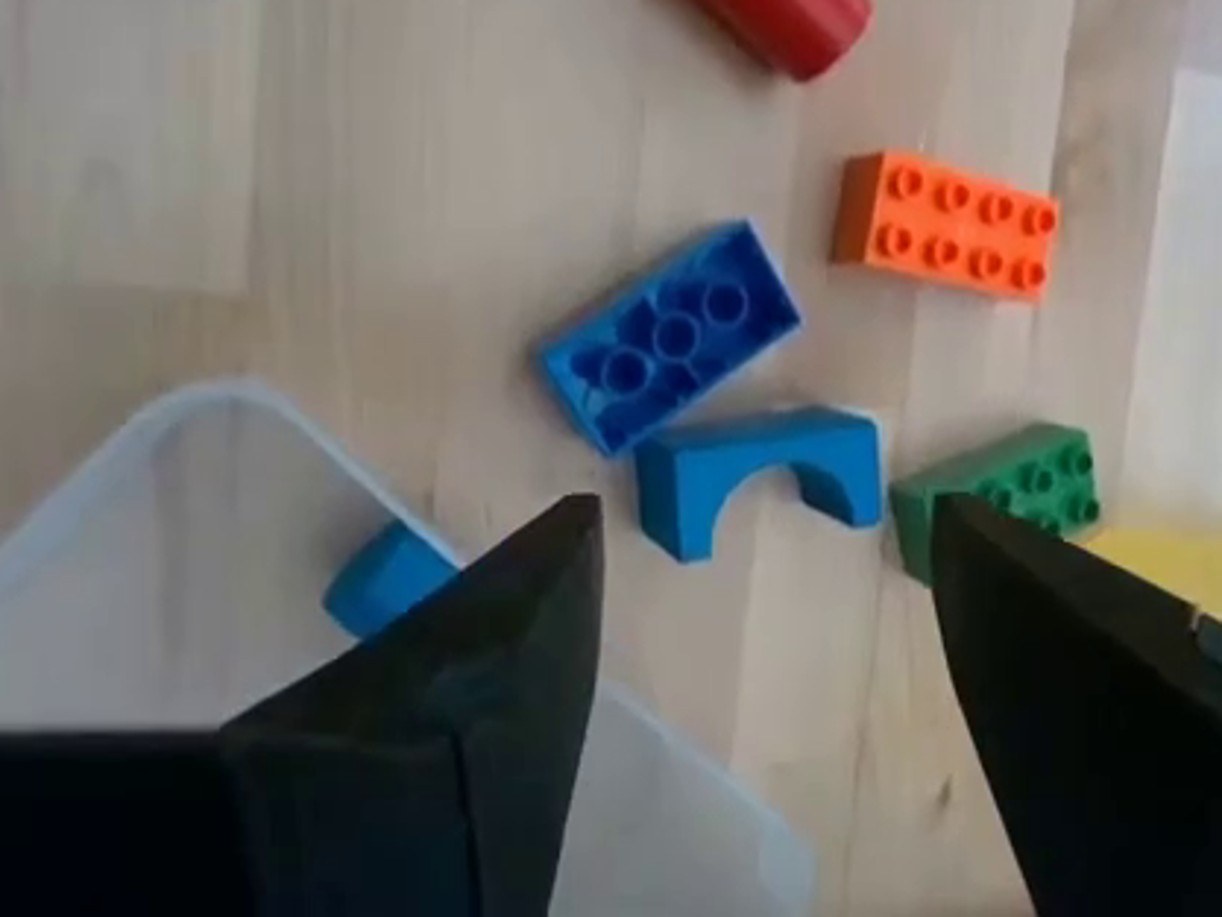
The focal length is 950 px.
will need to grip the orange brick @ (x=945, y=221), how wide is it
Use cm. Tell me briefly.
Something like 3.2 centimeters.

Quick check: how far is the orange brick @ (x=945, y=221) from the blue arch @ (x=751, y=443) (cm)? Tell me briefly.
8.7 centimeters

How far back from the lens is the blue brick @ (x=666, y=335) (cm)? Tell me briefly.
Around 24.7 centimeters.

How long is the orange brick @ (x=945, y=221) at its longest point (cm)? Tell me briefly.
6.8 centimeters.

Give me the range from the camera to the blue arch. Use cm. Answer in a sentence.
Its depth is about 24.8 centimeters.

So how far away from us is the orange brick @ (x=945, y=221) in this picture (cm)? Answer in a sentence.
I'd say 27.1 centimeters.

